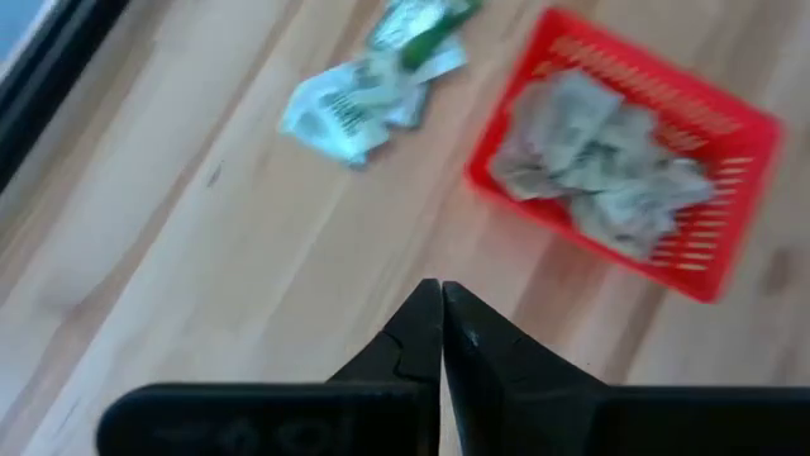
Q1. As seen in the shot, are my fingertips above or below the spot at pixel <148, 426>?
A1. Above

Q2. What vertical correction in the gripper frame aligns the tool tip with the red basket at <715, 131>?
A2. 28 millimeters up

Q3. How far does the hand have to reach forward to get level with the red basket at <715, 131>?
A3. About 159 millimeters

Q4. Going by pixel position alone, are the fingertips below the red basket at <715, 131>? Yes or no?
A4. Yes

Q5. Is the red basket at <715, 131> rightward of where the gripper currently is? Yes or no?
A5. Yes

